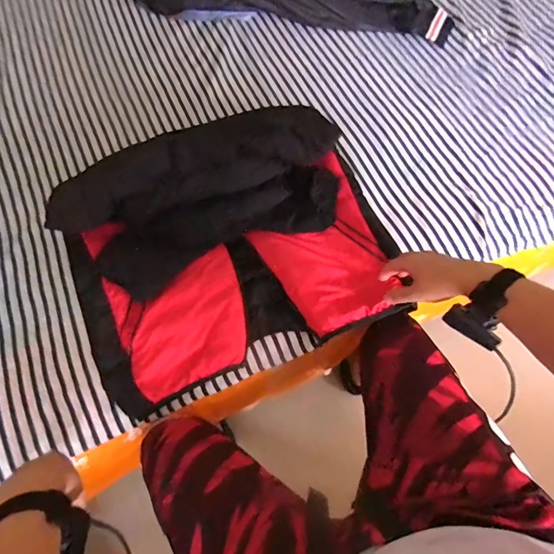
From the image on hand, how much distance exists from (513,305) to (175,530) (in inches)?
18.79

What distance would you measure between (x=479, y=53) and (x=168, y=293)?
854mm

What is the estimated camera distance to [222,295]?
635mm

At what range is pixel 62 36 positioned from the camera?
3.064 feet

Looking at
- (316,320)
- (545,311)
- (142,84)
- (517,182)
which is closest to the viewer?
(545,311)

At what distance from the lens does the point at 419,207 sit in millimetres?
734

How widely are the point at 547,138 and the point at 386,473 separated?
71.8cm

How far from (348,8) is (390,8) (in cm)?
9.3

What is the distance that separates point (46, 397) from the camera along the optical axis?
1.969 ft

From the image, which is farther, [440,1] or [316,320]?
[440,1]

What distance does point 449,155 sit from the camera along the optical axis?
2.531 ft

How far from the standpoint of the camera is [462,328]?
1.632 feet

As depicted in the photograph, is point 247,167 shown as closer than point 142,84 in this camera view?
Yes

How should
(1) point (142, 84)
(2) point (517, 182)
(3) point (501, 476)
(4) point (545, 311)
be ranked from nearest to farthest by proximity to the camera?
1. (4) point (545, 311)
2. (3) point (501, 476)
3. (2) point (517, 182)
4. (1) point (142, 84)

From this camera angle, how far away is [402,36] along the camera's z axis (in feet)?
2.915

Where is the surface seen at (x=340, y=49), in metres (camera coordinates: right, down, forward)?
(0.147, -0.529, 0.907)

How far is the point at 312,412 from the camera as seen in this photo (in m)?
0.986

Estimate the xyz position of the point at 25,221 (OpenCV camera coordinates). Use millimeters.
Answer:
(-490, -108, 758)

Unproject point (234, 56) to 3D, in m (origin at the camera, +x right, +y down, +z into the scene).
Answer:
(-0.097, -0.500, 0.885)

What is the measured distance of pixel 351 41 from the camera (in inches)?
35.52

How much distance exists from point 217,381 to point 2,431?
1.058 feet

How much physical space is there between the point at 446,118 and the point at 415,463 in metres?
0.673

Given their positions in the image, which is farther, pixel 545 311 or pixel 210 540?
pixel 210 540
